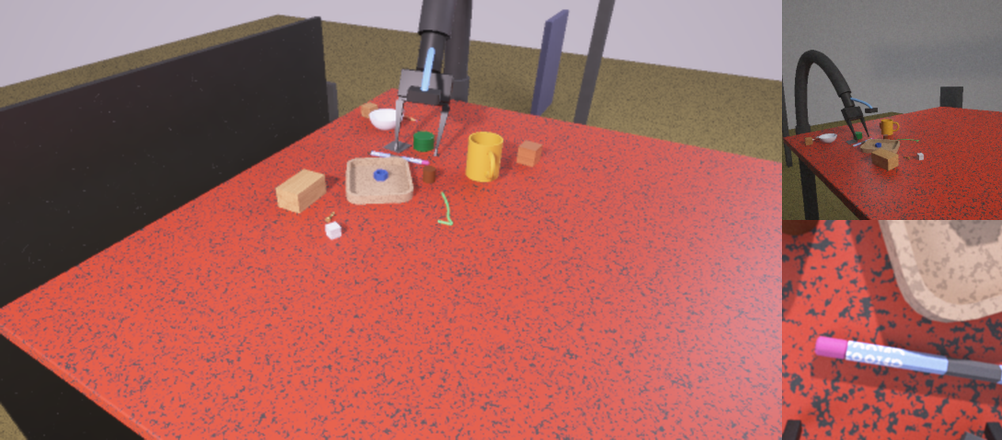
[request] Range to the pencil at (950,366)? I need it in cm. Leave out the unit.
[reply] 13.7
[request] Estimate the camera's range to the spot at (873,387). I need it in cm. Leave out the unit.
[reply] 14.0
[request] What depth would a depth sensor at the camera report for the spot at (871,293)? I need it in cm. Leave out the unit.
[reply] 14.0
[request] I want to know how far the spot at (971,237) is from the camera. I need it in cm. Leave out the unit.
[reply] 14.5
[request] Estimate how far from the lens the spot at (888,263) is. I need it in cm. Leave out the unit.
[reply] 14.2
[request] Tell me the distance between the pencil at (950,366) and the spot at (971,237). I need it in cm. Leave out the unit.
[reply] 6.6
